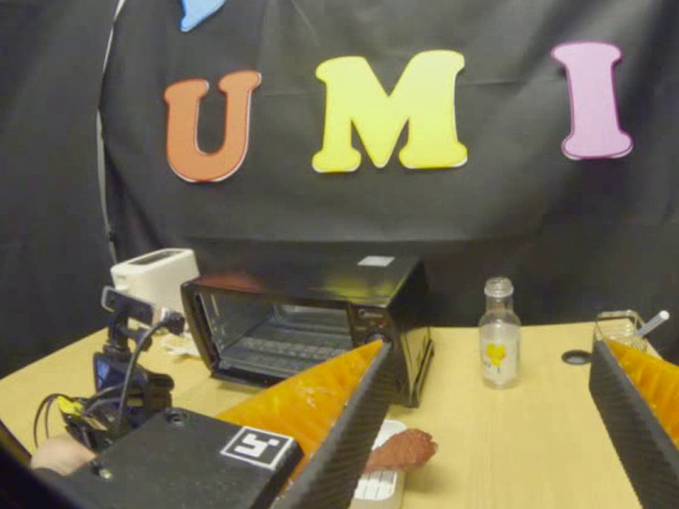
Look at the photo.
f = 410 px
Q1. For this image, is the meat @ 400,448 less than 20 cm away from the camera? Reply YES or NO.
A1. NO

Q2. For this image, is the surface at 394,113 less than 100 cm away from the camera? Reply YES or NO.
A2. YES

Q3. For this image, is the surface at 315,183 less than 44 cm away from the camera? Reply YES or NO.
A3. NO

Q4. For this image, is the surface at 560,235 less than 140 cm away from the camera? Reply YES or NO.
A4. YES

Q5. For this image, is the surface at 670,466 less than 2.8 cm away from the camera? Reply YES or NO.
A5. NO

Q6. For this image, is the surface at 148,214 less than 43 cm away from the camera? Reply YES or NO.
A6. NO

Q7. Could you check which is nearer to the camera, the surface at 656,403 or the surface at 509,203?
A7. The surface at 656,403 is closest.

Q8. Judging from the image, how far is the meat @ 400,448 from the surface at 148,214? Give it in cm.
A8. About 96.1 cm, straight-line.

